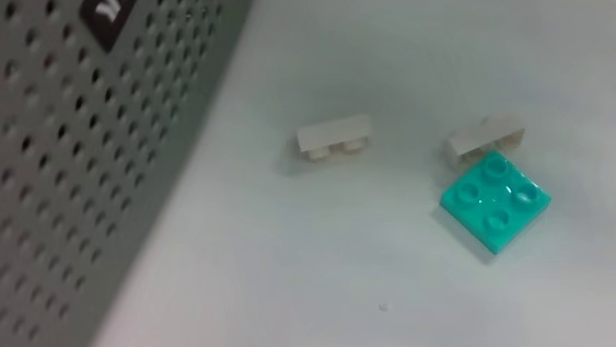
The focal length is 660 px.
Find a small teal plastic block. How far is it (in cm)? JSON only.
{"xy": [495, 200], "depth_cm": 26.9}
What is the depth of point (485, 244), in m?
0.267
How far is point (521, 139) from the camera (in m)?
0.285
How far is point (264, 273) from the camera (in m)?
0.268
